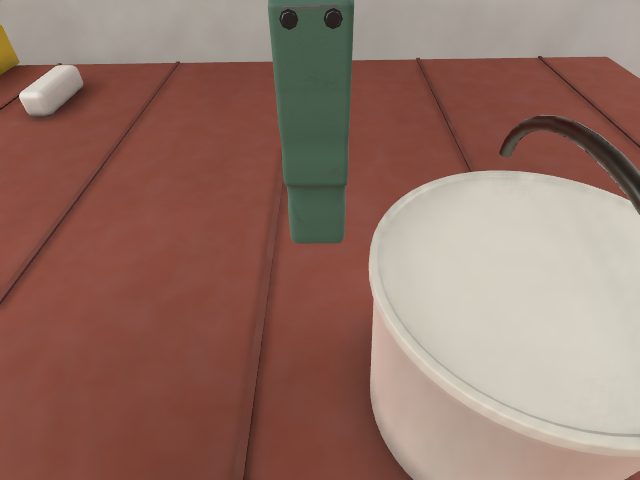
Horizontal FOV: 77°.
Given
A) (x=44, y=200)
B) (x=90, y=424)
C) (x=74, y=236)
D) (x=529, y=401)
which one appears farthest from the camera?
(x=44, y=200)

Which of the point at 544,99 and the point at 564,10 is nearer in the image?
the point at 544,99

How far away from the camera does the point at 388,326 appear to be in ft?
0.744

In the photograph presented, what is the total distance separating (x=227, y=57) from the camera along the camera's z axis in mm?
1474

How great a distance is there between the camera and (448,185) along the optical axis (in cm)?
31.7

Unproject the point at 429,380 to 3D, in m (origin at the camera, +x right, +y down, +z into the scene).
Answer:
(0.059, 0.076, 0.216)

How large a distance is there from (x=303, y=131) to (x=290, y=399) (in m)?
0.297

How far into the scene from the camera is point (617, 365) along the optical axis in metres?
0.200

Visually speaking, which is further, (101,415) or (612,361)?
(101,415)

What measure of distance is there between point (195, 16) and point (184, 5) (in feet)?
0.148

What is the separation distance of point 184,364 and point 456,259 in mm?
281

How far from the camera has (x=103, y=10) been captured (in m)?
1.373

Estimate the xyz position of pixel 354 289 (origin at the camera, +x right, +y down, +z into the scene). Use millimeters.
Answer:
(39, 57, 460)

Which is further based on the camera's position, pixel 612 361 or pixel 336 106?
pixel 612 361

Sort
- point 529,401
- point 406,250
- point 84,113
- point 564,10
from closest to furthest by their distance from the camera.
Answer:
point 529,401
point 406,250
point 84,113
point 564,10

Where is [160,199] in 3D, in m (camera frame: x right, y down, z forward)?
(-0.235, -0.060, 0.593)

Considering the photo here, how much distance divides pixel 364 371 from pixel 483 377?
200 mm

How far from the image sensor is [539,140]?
700 millimetres

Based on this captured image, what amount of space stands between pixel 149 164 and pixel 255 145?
178 mm

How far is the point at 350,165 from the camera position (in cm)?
65.2

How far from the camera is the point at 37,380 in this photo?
38.4 centimetres

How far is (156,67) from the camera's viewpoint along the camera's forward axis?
99.3 cm
